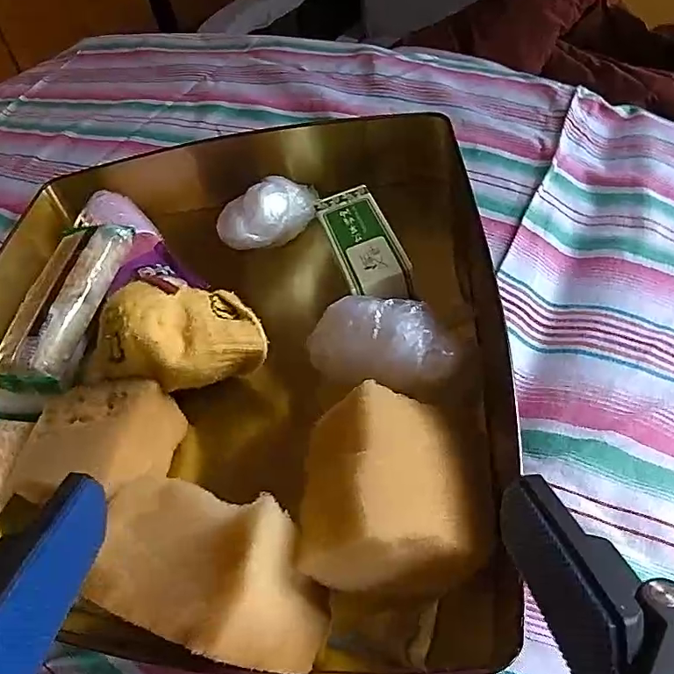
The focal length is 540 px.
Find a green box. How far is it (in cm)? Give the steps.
Pixel: (363, 245)
Edges: (338, 261), (394, 235)
Apparent span = √((394 − 338)² + (261 − 235)²) = 62 px
True span ≈ 3.1 cm
Depth = focal length × true span / apparent span = 540 × 3.1 / 62 = 27.0 cm
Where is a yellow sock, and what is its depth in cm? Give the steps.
Pixel: (183, 337)
Edges: (98, 325), (268, 343)
Apparent span = √((268 − 98)² + (343 − 325)²) = 171 px
True span ≈ 7.8 cm
Depth = focal length × true span / apparent span = 540 × 7.8 / 171 = 24.6 cm
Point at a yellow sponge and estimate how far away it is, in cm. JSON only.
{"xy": [385, 495], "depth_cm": 15.1}
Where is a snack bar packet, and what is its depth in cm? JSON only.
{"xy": [69, 311], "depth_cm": 25.7}
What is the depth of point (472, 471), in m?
0.17
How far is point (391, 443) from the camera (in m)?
0.17
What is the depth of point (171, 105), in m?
0.48
